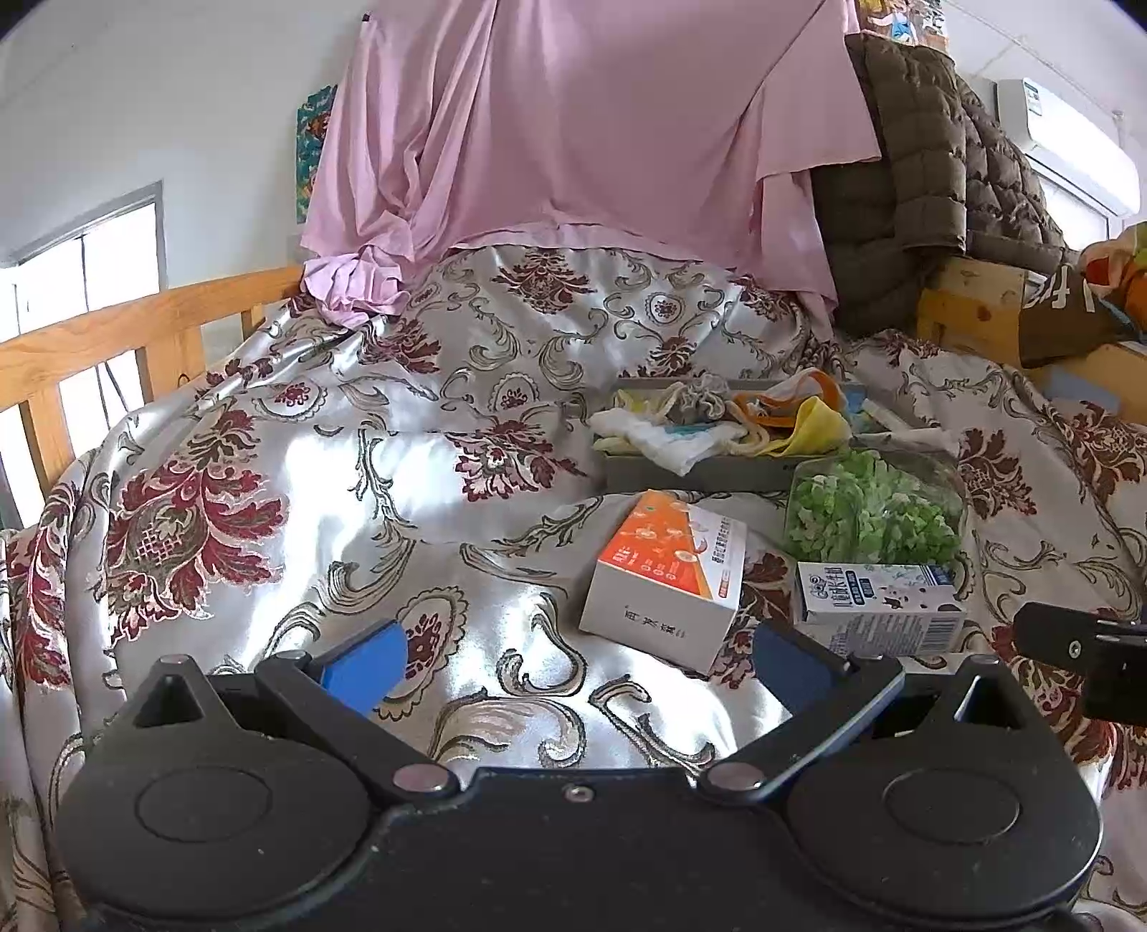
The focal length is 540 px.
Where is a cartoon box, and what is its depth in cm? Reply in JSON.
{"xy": [667, 577], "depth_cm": 27.4}
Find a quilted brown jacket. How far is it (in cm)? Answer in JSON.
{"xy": [950, 189], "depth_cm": 61.2}
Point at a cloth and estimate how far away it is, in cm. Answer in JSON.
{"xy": [543, 121], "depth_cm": 97.2}
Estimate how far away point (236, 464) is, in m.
0.294
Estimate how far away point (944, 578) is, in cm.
29.7
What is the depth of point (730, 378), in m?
0.722
